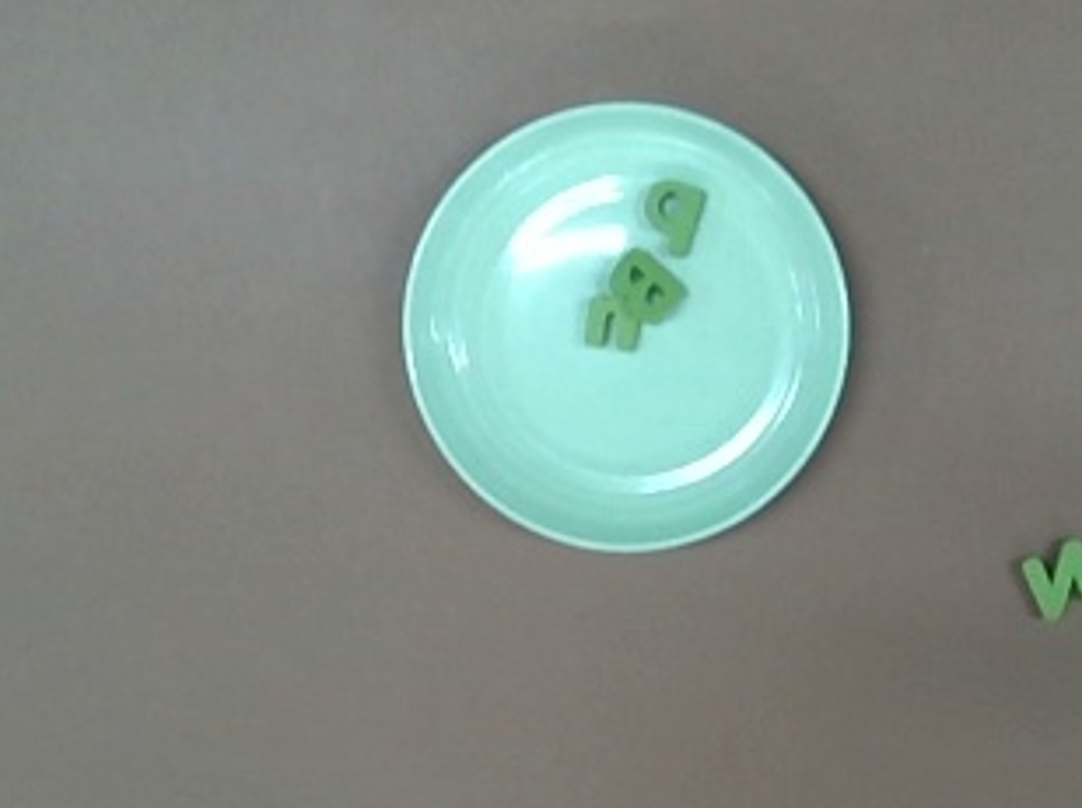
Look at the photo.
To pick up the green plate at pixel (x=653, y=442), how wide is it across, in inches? 7.9in
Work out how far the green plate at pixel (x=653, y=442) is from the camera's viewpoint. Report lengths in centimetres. 63.4cm
